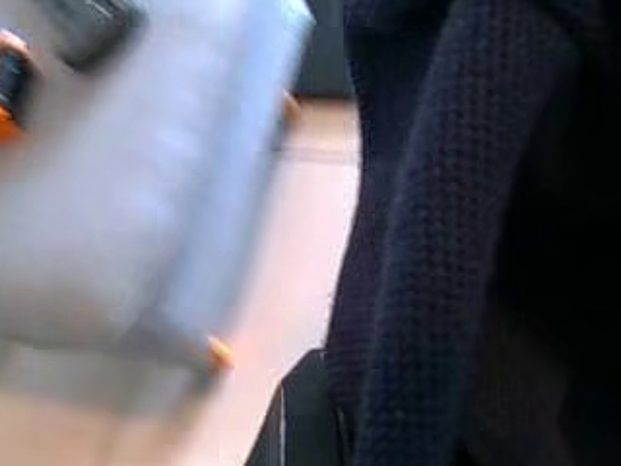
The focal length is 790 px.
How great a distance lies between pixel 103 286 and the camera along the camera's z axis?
0.650 m

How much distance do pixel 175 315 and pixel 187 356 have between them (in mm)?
67

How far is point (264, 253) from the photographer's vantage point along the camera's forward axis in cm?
102.3

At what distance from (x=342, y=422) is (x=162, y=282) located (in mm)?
639

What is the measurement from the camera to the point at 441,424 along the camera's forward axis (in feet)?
0.208

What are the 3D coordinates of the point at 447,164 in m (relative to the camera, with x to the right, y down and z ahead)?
(0.011, -0.005, 0.063)

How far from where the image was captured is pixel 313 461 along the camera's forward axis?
0.075 m

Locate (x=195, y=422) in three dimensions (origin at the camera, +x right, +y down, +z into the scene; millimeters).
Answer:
(-141, 230, 941)

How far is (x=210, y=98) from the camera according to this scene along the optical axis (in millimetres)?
725

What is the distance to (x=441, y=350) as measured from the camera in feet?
0.206

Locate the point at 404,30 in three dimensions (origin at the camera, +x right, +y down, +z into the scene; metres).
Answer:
(0.009, -0.019, 0.074)

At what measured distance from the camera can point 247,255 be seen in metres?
1.033

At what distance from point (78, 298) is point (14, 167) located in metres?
0.160

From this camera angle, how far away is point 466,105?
0.206 feet

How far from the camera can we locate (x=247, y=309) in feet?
3.254

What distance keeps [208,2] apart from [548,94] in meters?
0.720

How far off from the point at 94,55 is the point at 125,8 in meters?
0.052

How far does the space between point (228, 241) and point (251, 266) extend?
0.189 m
